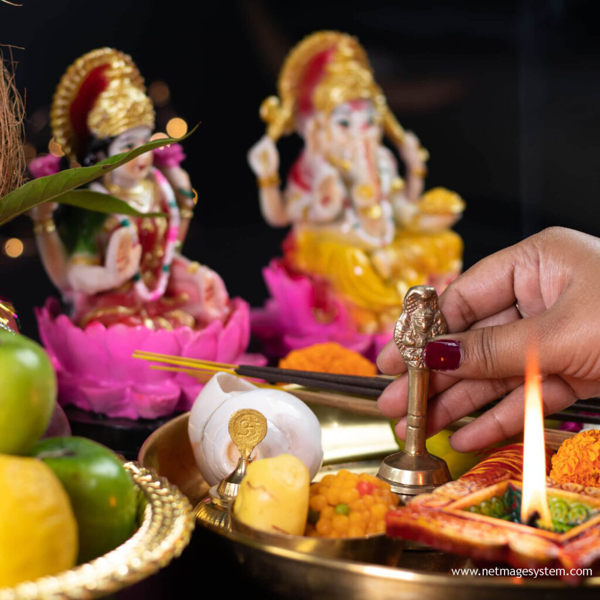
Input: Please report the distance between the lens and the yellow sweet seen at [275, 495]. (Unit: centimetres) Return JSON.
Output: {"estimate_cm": 52.9}
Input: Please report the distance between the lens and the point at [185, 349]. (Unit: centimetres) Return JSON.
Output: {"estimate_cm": 91.5}
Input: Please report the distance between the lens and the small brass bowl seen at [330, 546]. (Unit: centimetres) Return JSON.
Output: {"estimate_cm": 51.8}
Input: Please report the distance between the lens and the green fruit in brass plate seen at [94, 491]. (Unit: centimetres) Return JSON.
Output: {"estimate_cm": 48.2}
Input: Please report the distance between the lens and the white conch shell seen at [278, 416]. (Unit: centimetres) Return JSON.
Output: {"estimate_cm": 63.4}
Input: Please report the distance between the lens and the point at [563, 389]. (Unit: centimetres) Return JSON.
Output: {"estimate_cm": 69.6}
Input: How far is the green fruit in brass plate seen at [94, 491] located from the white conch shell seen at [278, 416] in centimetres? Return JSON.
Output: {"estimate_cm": 17.3}
